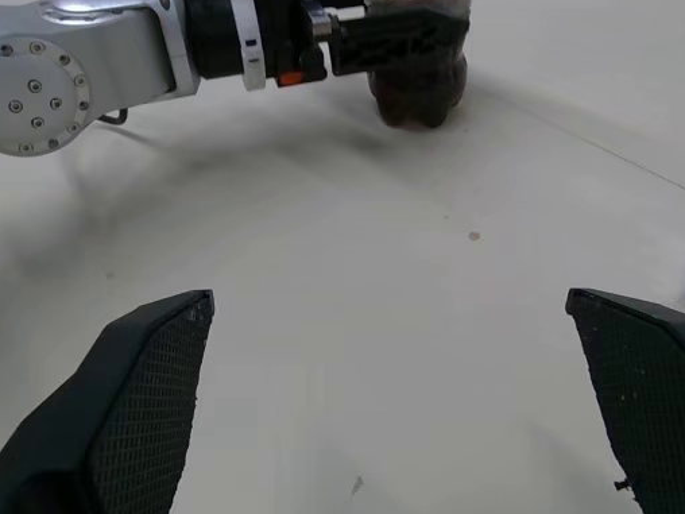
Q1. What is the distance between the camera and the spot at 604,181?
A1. 28 centimeters

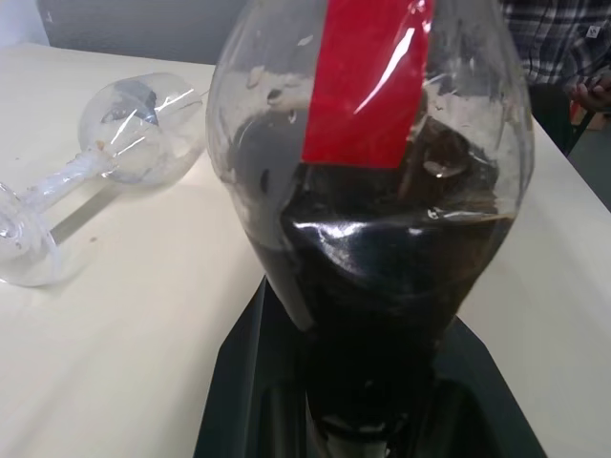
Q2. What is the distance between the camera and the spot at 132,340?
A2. 17 centimeters

